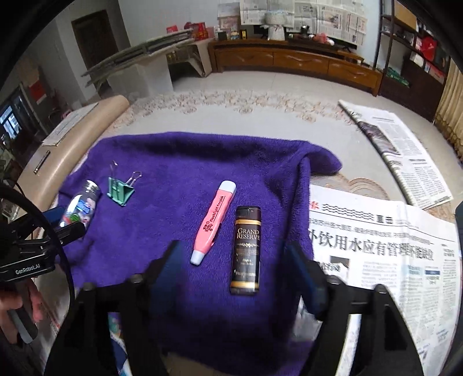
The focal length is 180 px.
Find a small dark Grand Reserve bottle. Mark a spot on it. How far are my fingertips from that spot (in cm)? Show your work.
Where the fingertips would meet: pixel (236, 246), depth ≈ 12.9 cm
Small dark Grand Reserve bottle: pixel (246, 248), depth ≈ 14.2 cm
Ahead = object depth − fingertip depth = 14.2 − 12.9 = 1.3 cm
Right of the fingertips ≈ 0.9 cm
Down from the fingertips ≈ 0.5 cm
Total distance = √(ahead² + right² + down²) = √(1.3² + 0.9² + 0.5²) = 1.7 cm
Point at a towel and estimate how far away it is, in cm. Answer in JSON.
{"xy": [237, 334], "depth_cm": 11.0}
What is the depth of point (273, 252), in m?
0.146
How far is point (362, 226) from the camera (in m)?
0.151
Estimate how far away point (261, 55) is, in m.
1.330
